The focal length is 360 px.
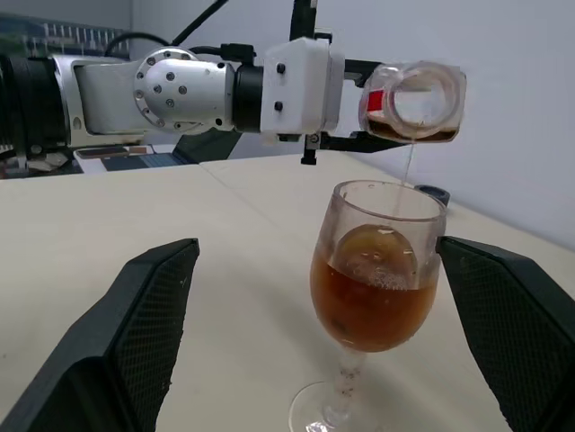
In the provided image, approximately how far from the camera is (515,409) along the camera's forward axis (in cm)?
7.0

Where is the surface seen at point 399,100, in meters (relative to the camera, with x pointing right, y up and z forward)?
(0.061, 0.062, 0.187)

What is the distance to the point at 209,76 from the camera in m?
0.228

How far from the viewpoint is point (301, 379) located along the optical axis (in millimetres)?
283

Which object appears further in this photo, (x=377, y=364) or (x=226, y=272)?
(x=226, y=272)

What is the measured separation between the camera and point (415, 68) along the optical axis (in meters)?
0.180

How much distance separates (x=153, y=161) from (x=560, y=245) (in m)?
0.913

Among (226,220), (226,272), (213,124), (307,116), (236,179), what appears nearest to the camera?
(307,116)

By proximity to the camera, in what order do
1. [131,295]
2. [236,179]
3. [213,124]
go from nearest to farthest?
[131,295] → [213,124] → [236,179]

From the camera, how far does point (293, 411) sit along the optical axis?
0.256m

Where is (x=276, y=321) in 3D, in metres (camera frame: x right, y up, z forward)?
(-0.007, -0.100, 0.339)

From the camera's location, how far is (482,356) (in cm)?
8.1

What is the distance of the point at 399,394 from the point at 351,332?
13.3 cm

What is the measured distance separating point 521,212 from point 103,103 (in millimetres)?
647

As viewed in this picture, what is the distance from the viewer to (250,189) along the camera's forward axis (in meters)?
0.647

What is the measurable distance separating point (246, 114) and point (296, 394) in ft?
0.688

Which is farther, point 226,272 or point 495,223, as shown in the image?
point 495,223

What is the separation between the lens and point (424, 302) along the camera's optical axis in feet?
0.594

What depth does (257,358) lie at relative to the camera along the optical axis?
11.68 inches

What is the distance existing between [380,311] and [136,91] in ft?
0.655

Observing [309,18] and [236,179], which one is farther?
[236,179]

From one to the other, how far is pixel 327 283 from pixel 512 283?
0.125m

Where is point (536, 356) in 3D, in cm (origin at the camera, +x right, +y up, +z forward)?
(4.6, -2.6, 6.4)
